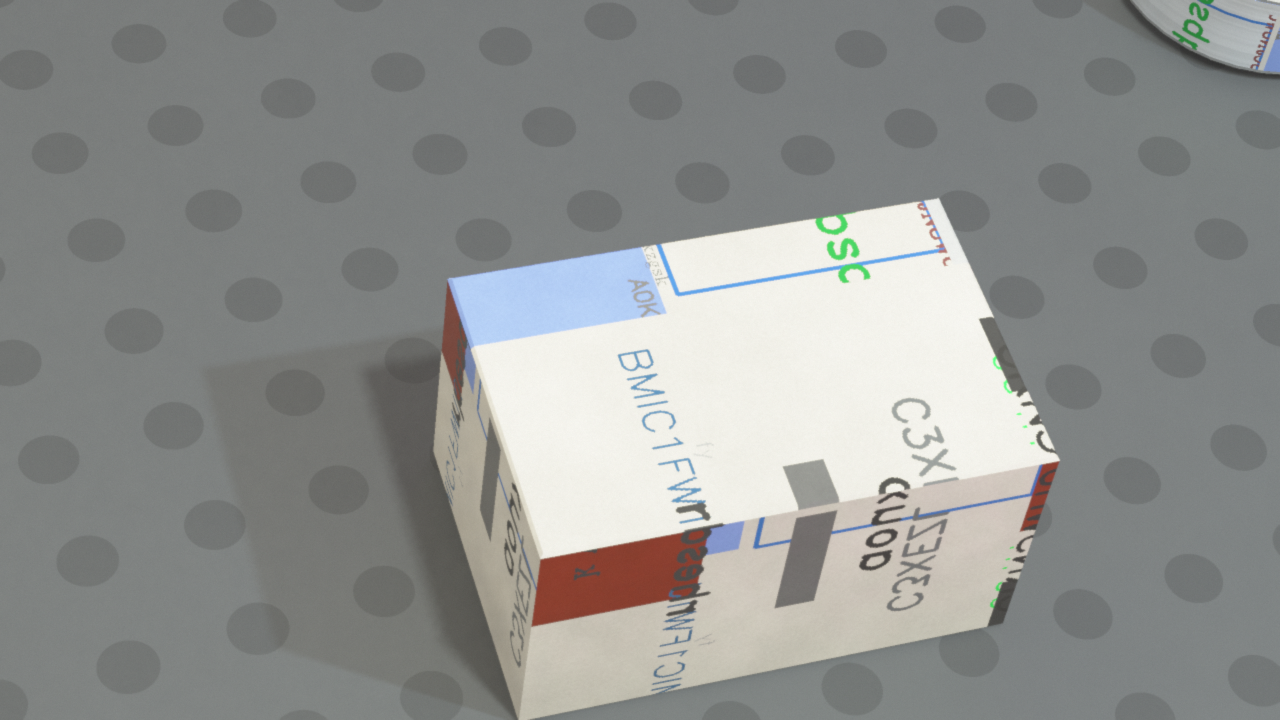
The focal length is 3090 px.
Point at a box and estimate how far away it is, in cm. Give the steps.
Pixel: (734, 454)
Edge pixels: (451, 506), (1026, 390)
Span in pixels = sqrt((1026 - 451)^2 + (506 - 390)^2) = 587 px
True span: about 14.0 cm
Depth = focal length * true span / span in pixels = 3090 * 14.0 / 587 = 73.7 cm
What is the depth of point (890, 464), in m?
0.682
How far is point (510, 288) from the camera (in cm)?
70.2
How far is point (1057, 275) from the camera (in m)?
0.811
